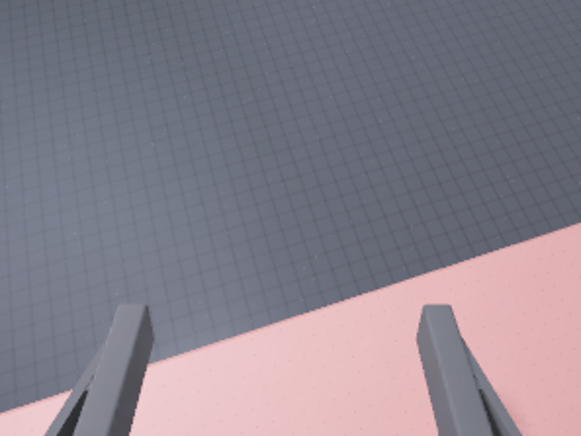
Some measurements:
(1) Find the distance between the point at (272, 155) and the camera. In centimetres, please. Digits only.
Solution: 133
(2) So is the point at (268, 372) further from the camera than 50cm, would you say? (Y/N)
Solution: N.
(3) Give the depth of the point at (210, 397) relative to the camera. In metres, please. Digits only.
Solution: 0.34
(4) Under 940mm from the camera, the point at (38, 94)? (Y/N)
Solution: N.
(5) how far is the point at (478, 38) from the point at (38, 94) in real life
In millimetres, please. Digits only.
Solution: 1242
